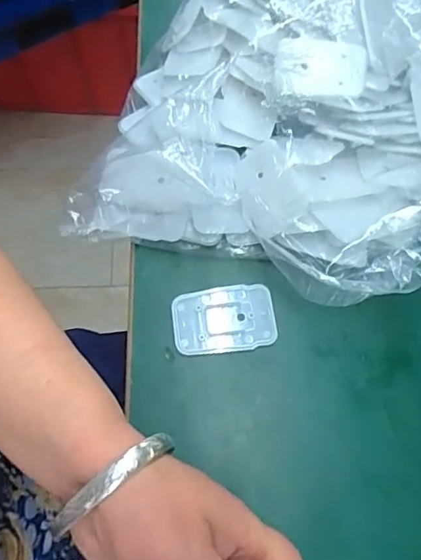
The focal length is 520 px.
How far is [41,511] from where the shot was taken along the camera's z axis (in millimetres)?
358

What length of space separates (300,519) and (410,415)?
98mm

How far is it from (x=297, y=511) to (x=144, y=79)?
0.331 meters

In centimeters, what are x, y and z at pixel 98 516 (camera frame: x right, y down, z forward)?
(-4.7, 10.1, 23.7)

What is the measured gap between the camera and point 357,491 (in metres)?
0.334

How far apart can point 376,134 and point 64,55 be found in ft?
3.316

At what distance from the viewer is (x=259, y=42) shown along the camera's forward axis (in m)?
0.377

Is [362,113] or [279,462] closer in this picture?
[279,462]

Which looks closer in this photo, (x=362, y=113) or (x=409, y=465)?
(x=409, y=465)

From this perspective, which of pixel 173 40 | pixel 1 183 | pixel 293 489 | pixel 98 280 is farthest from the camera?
pixel 1 183

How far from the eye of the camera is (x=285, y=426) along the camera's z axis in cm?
34.7

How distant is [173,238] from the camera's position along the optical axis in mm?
379

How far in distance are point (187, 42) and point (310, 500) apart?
0.351 metres

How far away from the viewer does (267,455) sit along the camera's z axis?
342 mm

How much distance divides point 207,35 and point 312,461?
0.330 m

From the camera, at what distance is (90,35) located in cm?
111.8

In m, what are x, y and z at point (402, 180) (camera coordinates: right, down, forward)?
(0.142, -0.074, 0.373)

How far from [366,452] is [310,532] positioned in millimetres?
60

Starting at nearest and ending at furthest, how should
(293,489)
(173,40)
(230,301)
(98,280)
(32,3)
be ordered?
(293,489)
(230,301)
(173,40)
(32,3)
(98,280)

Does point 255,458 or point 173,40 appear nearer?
point 255,458

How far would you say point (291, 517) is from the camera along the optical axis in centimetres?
33.1

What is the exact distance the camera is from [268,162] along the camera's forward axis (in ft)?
1.225

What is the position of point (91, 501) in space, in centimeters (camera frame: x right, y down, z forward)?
(-5.0, 9.4, 23.5)
